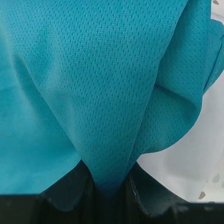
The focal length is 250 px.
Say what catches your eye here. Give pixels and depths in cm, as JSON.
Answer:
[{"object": "teal t-shirt", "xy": [75, 72], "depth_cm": 10.6}]

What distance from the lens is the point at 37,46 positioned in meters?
0.11

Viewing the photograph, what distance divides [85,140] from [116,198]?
0.096 ft

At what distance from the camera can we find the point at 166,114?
0.12 metres

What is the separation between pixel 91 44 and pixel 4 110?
8.2cm

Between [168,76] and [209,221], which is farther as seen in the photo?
[168,76]

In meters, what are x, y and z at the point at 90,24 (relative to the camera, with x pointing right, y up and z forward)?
(-0.009, 0.035, 0.102)

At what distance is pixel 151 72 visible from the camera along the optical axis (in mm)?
101

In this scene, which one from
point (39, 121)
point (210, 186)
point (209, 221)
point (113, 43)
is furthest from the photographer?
point (210, 186)

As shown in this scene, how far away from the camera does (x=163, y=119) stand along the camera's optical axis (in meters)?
0.12

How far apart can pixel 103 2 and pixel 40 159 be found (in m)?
0.11

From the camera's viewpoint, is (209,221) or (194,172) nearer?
(209,221)

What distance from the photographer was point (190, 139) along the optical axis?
253 millimetres

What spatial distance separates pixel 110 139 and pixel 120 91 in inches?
0.82

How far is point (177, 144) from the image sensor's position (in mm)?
255

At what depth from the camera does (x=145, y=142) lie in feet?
0.39

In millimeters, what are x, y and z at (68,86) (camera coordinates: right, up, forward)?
(-18, 11, 108)

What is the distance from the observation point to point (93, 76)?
4.12 inches
